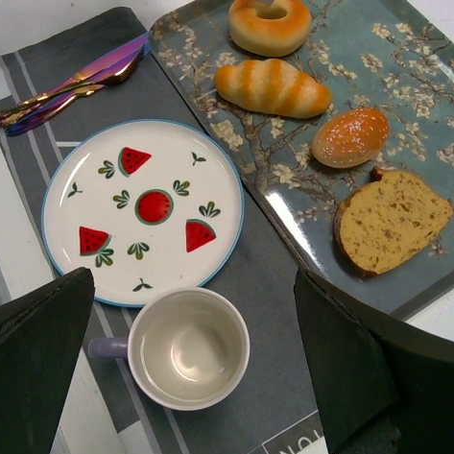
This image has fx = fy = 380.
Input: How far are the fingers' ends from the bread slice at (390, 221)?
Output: 27.7 centimetres
